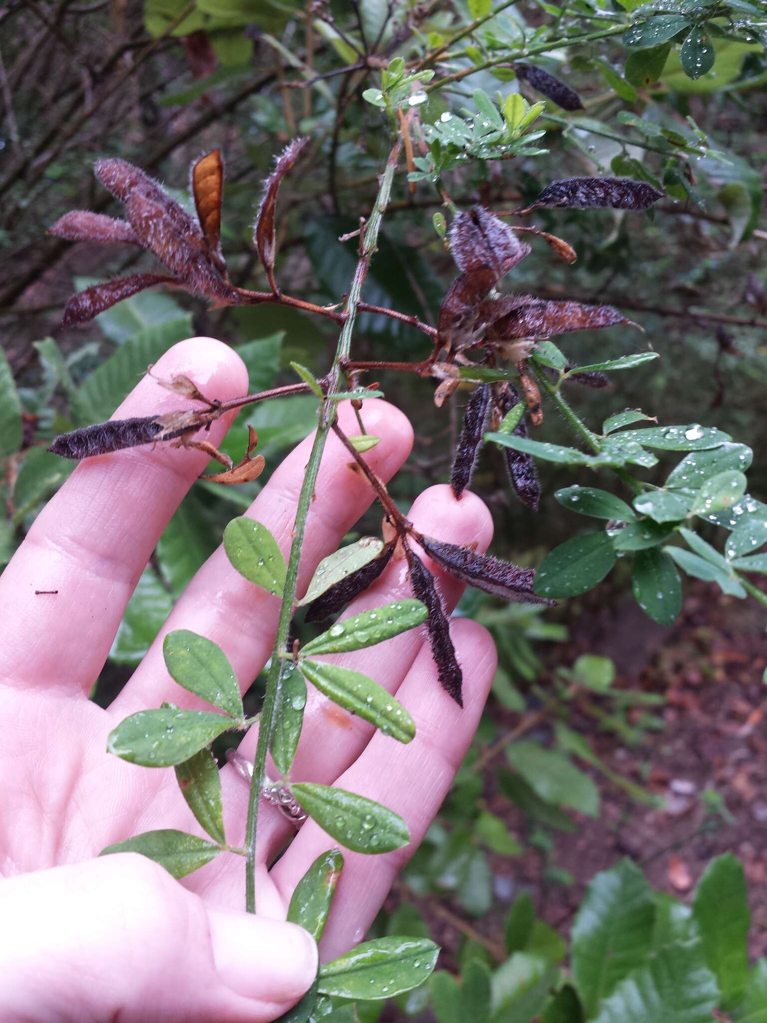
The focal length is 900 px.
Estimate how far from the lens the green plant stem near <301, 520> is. 14 centimeters
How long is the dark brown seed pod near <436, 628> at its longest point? 3 centimeters
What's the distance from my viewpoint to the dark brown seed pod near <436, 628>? 15 centimeters
